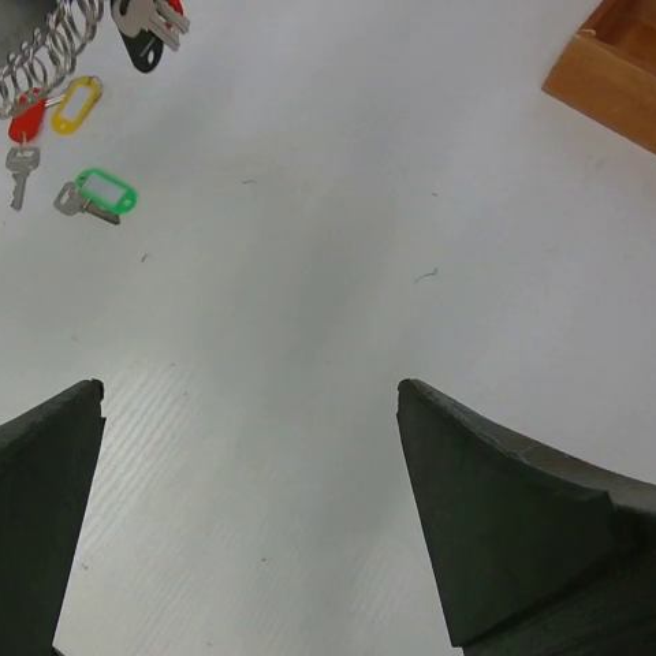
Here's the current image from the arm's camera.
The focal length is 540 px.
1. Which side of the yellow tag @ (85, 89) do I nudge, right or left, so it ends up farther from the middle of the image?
right
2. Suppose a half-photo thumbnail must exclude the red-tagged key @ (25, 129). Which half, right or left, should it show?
right
